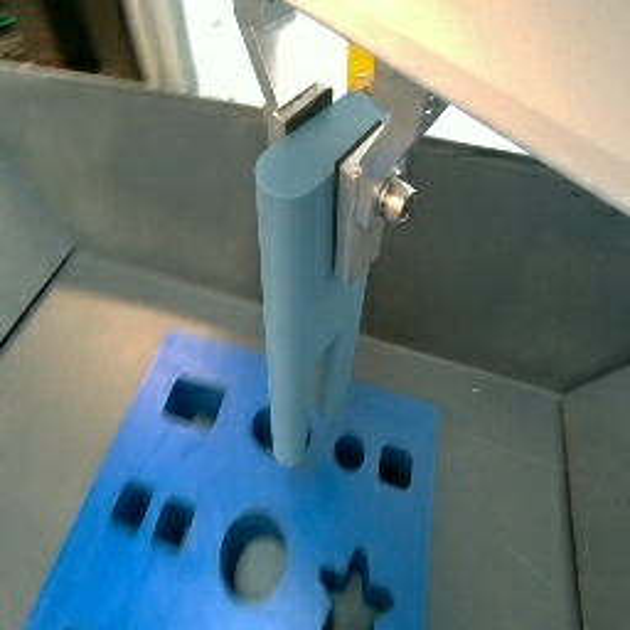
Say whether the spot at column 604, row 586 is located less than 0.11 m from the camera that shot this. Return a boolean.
false
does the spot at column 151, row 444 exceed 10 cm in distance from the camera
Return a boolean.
true
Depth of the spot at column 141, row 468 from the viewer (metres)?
~0.274 m
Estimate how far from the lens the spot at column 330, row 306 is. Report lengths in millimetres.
~161 mm
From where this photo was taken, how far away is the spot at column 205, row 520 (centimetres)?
~25.6 cm
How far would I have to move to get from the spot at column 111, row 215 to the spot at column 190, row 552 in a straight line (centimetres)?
~29.3 cm
